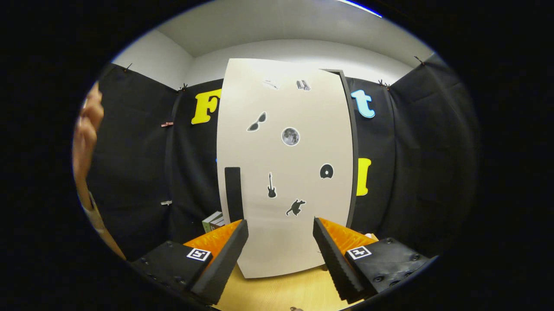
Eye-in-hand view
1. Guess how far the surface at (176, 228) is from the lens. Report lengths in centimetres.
about 79.4 cm
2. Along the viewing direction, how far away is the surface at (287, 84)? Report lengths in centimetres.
about 32.3 cm
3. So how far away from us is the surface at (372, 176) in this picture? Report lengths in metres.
about 0.917 m
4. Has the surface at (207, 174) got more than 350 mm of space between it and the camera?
yep
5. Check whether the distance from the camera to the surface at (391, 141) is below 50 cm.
nope
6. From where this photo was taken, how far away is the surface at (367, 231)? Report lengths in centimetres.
about 93.7 cm
